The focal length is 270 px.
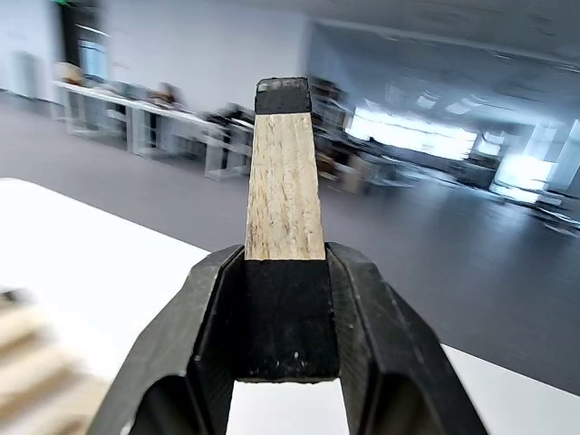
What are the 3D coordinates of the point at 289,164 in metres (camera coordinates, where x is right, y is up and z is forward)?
(0.001, 0.030, 0.118)

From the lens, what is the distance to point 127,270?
0.403 metres

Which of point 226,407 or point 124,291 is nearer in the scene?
point 226,407

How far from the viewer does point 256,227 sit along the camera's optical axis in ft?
0.331

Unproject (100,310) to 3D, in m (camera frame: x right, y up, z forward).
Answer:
(-0.221, -0.090, 0.324)

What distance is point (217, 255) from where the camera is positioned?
87mm

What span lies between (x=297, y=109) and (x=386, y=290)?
10.2 centimetres

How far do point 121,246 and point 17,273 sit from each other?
13.4 cm

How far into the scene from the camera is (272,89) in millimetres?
142

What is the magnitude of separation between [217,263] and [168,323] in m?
0.023

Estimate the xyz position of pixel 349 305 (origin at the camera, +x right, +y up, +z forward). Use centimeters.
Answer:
(1.5, -1.8, 6.8)

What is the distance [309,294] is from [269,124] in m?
0.084

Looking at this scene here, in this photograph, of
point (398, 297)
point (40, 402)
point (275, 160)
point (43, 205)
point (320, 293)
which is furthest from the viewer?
point (43, 205)

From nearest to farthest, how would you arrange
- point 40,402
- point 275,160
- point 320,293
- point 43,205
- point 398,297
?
point 398,297 → point 320,293 → point 275,160 → point 40,402 → point 43,205

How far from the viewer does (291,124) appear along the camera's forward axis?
12.9cm

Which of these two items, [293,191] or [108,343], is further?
[108,343]

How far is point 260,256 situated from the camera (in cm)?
9.4

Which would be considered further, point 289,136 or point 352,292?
point 289,136

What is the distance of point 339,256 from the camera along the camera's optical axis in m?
0.083

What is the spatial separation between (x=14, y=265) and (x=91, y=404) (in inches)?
10.90

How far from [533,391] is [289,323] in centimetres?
45.2

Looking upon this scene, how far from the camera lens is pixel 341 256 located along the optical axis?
82 millimetres

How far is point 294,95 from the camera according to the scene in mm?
140
